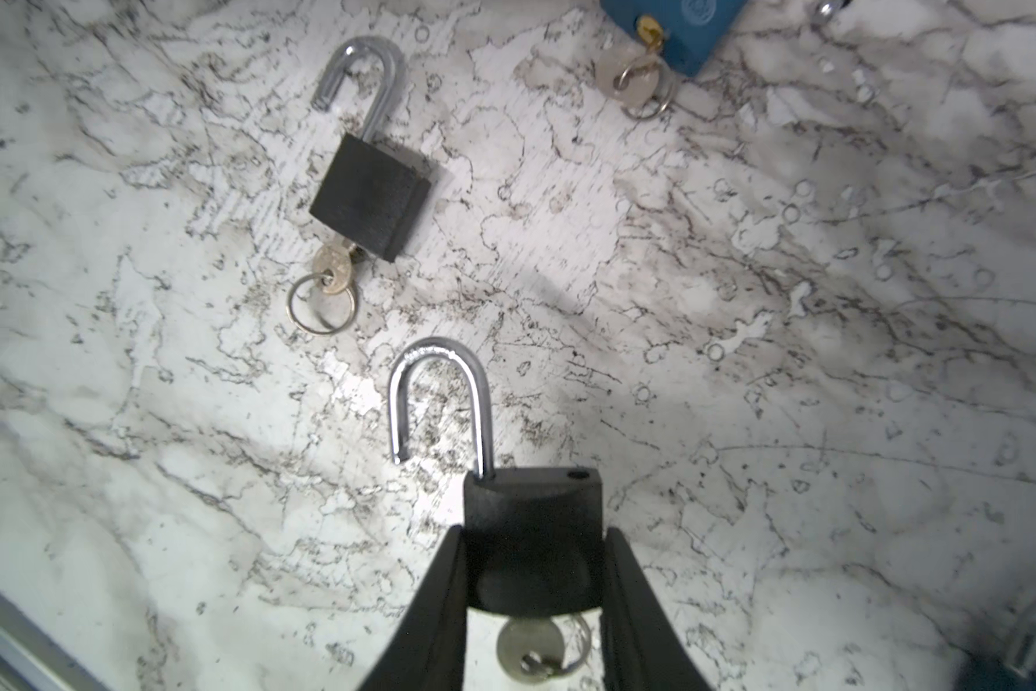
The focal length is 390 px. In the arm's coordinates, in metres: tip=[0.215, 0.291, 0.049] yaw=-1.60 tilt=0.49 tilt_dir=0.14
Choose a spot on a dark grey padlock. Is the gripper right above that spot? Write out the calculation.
Dark grey padlock: pixel (532, 510)
Where the gripper would land: (537, 550)
Gap right in the image ≈ 0.000 m
Gap up in the image ≈ 0.014 m
Image right, in the arm's axes = (cos(yaw), sin(yaw)) = (cos(-1.60), sin(-1.60)) = (-0.029, -1.000)
Image up, in the arm's axes = (-sin(yaw), cos(yaw)) = (1.000, -0.029)
Move = gap right × image right + gap up × image up = 0.000 × (-0.029, -1.000) + 0.014 × (1.000, -0.029) = (0.014, 0.000) m
Target = tip + move = (0.215, 0.291) + (0.014, 0.000) = (0.229, 0.291) m
Length of the move = √(0.014² + 0.000²) = 0.014 m
Lined up (within 0.02 m)? 0.014 < 0.02, so yes
